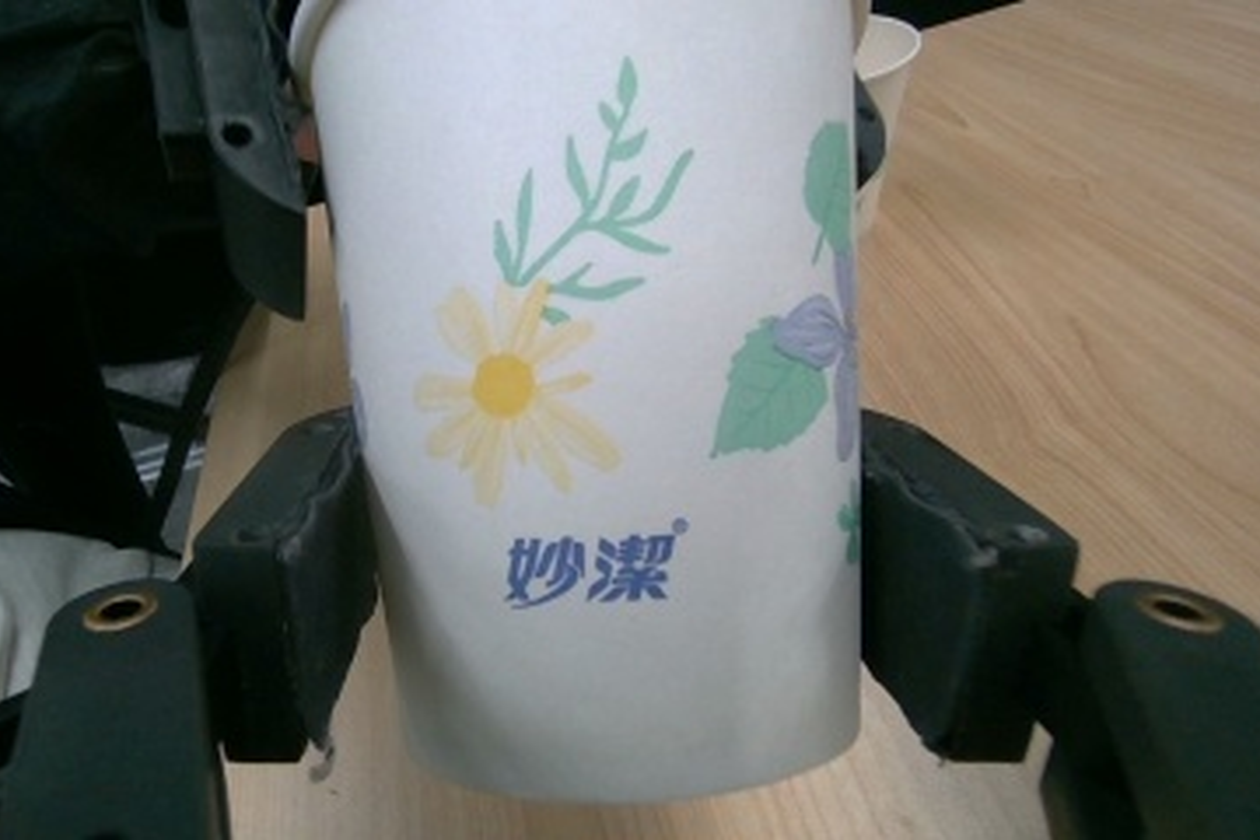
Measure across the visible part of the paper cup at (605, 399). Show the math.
True size ≈ 5.2 cm
Endpoints: (360, 402), (857, 396)
Size in pixels = √((857 − 360)² + (402 − 396)²) = 497 px
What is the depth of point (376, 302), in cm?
7.8
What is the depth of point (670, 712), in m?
0.074
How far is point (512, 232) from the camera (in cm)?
6.9
